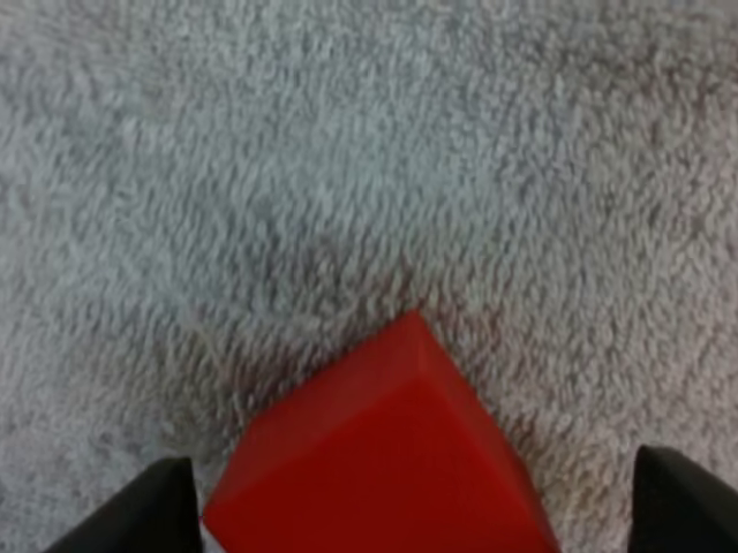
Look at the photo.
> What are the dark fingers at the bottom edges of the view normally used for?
Gripping and holding objects
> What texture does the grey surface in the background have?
Fuzzy, like short-pile fabric
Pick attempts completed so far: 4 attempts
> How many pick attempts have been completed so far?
So far, 4 attempts have been completed.
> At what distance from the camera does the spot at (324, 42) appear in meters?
0.115m
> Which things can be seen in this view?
A red block, a fuzzy grey surface and two dark gripper fingers are in view.
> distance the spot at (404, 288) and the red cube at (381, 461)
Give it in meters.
0.037m
